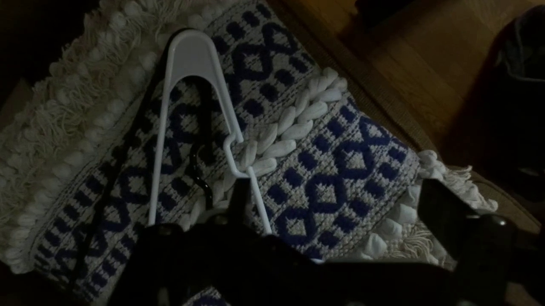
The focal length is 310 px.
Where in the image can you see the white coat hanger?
(192,55)

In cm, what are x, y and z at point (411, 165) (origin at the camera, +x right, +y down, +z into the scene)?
(12.7, 1.0, 29.1)

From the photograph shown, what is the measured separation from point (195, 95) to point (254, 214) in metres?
0.12

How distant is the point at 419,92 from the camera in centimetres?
83.2

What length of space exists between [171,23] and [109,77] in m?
0.08

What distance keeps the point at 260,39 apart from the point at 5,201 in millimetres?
332

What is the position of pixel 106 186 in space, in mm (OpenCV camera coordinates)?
(-170, 32, 314)

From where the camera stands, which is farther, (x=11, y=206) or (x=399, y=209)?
(x=11, y=206)

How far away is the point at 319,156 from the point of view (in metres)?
0.29

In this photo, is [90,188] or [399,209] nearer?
[399,209]

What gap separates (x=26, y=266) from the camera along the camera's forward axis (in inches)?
15.07

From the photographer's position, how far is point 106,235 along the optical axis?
1.069 ft

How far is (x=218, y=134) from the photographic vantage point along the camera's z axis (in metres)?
0.29

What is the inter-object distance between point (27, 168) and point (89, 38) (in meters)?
0.15

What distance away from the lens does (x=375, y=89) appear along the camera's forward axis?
0.41 meters

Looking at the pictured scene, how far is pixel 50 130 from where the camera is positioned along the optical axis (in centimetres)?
32.5

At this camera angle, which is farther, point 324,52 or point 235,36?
point 324,52

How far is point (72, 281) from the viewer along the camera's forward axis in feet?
1.14
